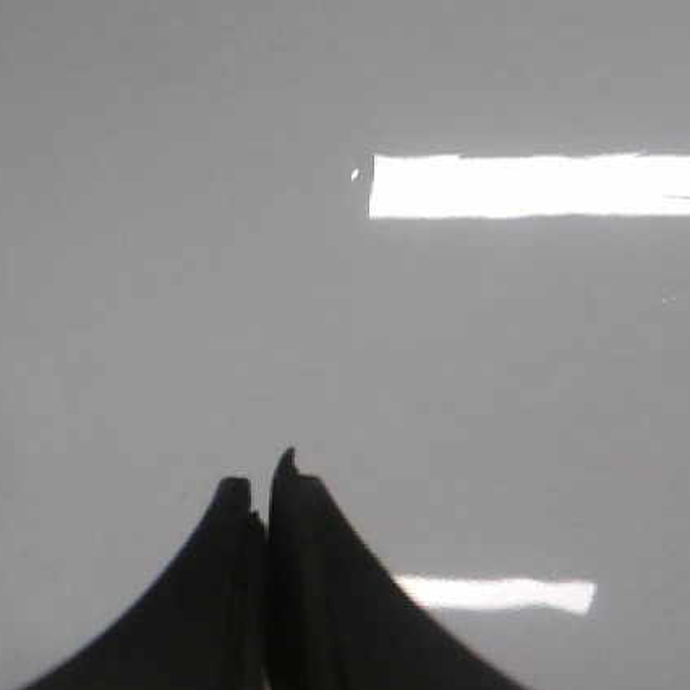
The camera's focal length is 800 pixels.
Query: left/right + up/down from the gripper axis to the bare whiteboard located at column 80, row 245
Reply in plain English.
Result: The in-plane displacement from the gripper axis to the bare whiteboard located at column 80, row 245 amounts to 11.7 centimetres to the left and 3.9 centimetres down.
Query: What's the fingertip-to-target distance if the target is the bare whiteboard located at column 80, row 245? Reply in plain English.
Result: From the end effector fingertips to the bare whiteboard located at column 80, row 245 it is 41.9 centimetres.
